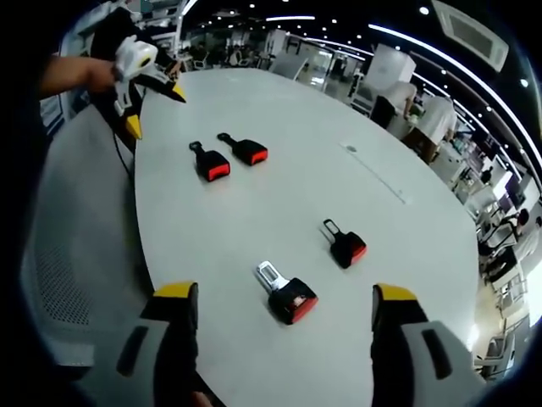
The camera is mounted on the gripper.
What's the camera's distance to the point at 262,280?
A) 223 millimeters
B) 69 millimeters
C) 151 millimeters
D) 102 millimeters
A

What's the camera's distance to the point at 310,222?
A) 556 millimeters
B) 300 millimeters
B

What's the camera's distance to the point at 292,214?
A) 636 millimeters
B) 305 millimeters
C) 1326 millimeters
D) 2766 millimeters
B

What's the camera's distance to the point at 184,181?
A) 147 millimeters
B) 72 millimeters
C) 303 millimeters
C

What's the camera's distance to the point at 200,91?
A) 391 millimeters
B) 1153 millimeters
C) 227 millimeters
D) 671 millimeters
D

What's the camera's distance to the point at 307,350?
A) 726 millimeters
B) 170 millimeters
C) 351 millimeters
B

